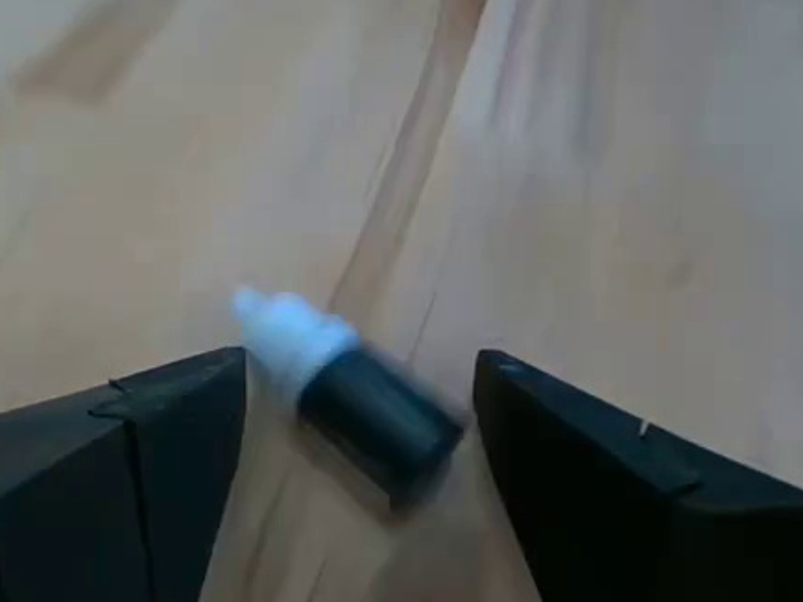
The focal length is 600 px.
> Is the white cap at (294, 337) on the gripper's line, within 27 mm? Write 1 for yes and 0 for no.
1
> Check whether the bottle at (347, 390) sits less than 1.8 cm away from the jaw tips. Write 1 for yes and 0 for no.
1
